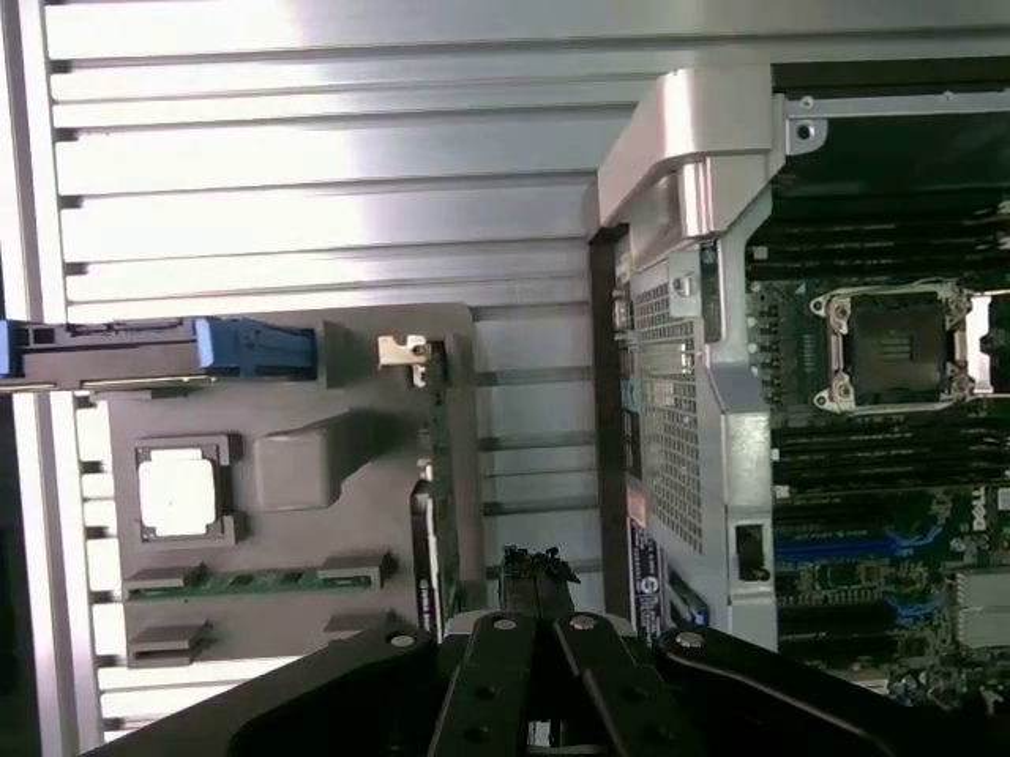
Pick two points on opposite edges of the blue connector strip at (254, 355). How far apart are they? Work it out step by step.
True size: about 2.3 cm
Edge pixels: (254, 376), (256, 321)
Size in the image = sqrt((256 - 254)^2 + (376 - 321)^2) = 55 px
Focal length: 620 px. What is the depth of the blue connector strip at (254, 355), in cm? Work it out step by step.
Depth = focal length * true size / size in the image = 620 * 2.3 / 55 = 25.9 cm
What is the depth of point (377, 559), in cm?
36.5
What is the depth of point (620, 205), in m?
0.287
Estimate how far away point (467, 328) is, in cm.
37.4
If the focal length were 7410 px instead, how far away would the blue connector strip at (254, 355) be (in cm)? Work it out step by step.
Depth = focal length * true size / size in the image = 7410 * 2.3 / 55 = 309.9 cm
